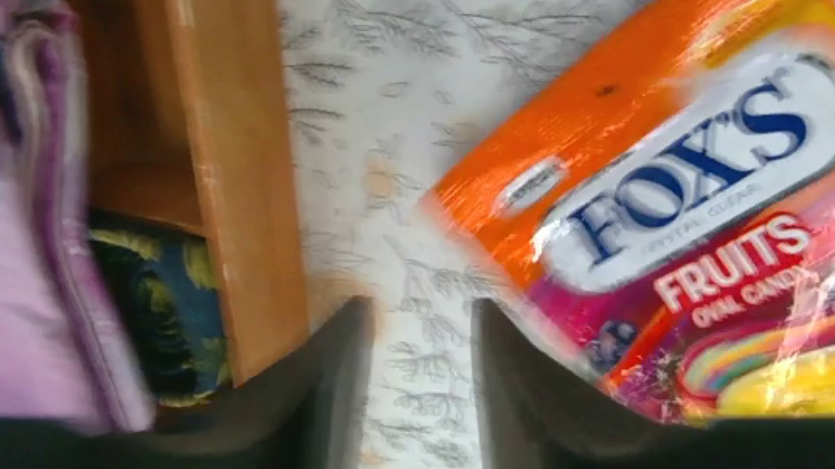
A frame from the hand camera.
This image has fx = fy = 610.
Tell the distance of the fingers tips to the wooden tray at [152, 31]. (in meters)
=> 0.174 m away.
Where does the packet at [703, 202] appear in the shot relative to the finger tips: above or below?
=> In the shot, the packet at [703, 202] is above the finger tips.
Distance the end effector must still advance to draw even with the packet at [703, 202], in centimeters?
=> It's 3.3 cm.
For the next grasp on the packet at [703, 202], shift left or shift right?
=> Right.
